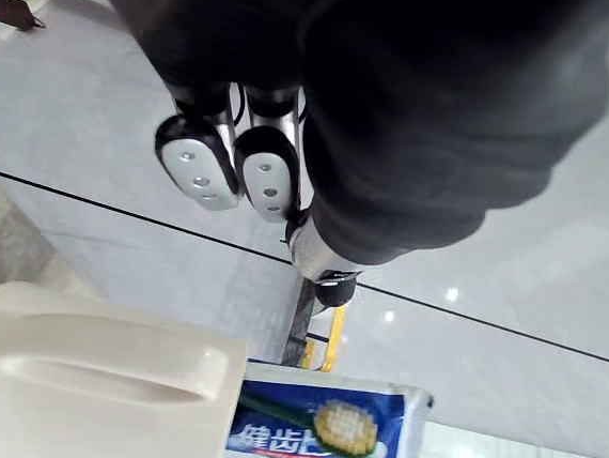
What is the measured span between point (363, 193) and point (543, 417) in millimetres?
724

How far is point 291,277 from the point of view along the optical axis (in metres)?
0.535

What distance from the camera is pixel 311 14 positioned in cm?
5.3

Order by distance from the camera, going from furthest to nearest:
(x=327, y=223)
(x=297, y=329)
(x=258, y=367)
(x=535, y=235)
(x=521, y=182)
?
(x=535, y=235) > (x=297, y=329) > (x=258, y=367) > (x=327, y=223) > (x=521, y=182)

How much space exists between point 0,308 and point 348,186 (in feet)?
0.329

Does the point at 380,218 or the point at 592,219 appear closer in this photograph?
the point at 380,218

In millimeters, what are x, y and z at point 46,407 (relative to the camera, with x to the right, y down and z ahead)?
(-77, 53, 101)

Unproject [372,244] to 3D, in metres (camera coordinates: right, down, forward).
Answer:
(0.018, 0.004, 0.084)

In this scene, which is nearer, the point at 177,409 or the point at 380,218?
the point at 380,218

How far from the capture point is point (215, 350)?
0.117m

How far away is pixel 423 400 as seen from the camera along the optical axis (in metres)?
0.129

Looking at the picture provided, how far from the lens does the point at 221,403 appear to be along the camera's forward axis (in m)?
0.115

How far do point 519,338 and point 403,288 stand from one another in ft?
0.856

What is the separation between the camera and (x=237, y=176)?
0.114 metres

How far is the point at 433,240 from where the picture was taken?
0.252 feet

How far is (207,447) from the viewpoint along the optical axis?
0.384ft

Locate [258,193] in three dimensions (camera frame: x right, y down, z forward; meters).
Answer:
(-0.017, -0.013, 0.117)

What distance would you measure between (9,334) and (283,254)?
0.459 meters

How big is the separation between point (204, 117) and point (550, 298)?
2.651 ft

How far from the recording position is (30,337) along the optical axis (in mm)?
91

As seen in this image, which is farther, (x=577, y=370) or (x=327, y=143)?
(x=577, y=370)

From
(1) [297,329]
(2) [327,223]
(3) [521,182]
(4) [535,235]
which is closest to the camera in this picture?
(3) [521,182]

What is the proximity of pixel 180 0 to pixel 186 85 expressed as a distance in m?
0.027
